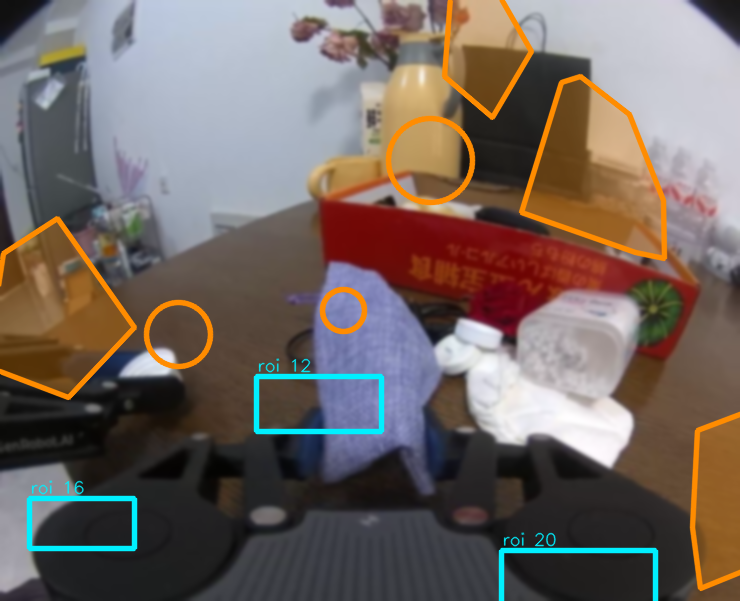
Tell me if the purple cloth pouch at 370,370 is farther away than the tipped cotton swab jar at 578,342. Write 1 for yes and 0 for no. 0
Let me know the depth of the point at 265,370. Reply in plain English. About 20.9 centimeters from the camera.
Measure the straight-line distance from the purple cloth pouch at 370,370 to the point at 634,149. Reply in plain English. It's about 74.5 centimeters.
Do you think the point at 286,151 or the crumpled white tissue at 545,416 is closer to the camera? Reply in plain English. Pretty sure it's the crumpled white tissue at 545,416.
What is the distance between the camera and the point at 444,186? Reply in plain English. Around 43.8 centimeters.
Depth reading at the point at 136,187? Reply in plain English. Looks like 144.3 centimeters.
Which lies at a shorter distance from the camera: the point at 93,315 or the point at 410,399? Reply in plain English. That's the point at 410,399.
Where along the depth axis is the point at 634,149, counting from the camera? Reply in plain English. The point at 634,149 sits about 46.7 centimeters away.
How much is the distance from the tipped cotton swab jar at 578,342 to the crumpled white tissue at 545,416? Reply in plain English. roughly 4.2 centimeters
